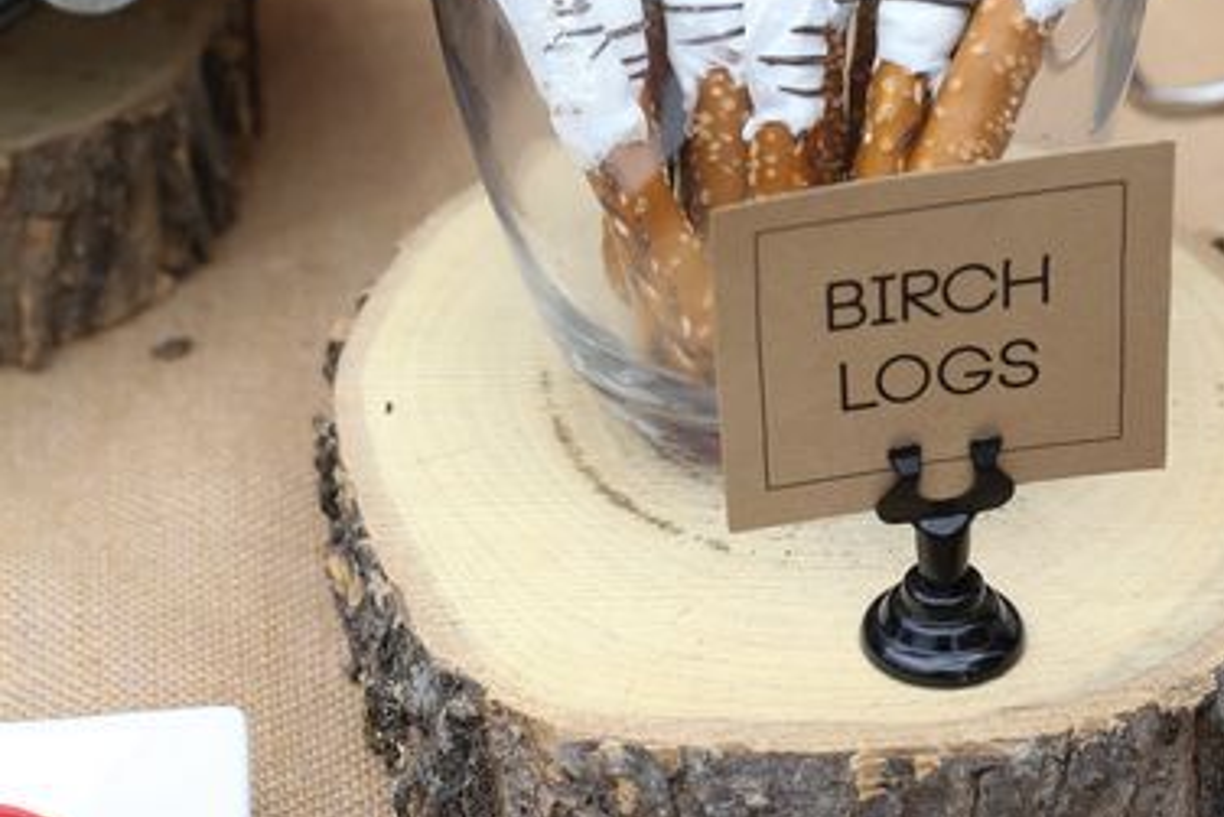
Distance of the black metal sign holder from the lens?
Depth: 96.2 cm.

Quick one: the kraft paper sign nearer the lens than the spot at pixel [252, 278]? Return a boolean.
true

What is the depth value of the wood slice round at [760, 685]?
About 96.1 cm.

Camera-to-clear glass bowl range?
Looks like 101.3 cm.

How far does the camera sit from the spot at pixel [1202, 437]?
103.9 cm or so.

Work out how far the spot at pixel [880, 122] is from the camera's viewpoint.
99.5 cm or so.

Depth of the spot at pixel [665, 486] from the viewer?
Roughly 103.0 cm from the viewpoint.

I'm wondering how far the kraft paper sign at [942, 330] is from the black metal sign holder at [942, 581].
Best guess: 6.6 cm.

